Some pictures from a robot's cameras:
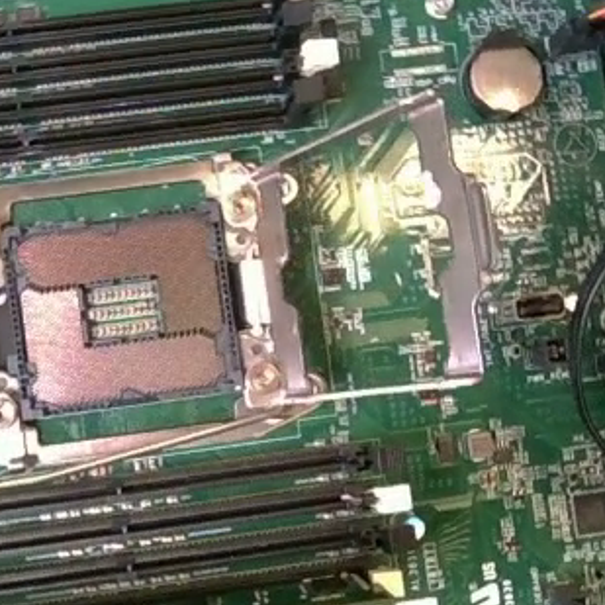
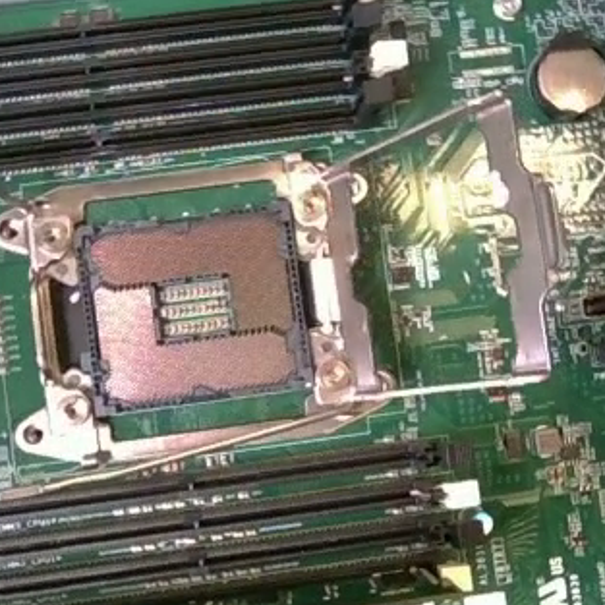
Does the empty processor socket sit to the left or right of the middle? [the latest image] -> left
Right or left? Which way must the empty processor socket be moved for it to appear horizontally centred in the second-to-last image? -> right
